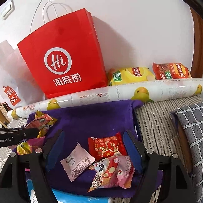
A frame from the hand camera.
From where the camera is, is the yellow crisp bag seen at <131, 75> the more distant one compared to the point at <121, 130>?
Yes

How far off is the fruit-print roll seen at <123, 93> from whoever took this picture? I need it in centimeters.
Around 23.0 centimeters

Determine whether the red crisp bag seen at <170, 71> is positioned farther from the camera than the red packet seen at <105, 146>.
Yes

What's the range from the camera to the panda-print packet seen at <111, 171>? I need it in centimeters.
Around 10.7 centimeters

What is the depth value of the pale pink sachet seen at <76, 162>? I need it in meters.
Around 0.147 meters

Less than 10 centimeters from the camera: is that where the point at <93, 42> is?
No

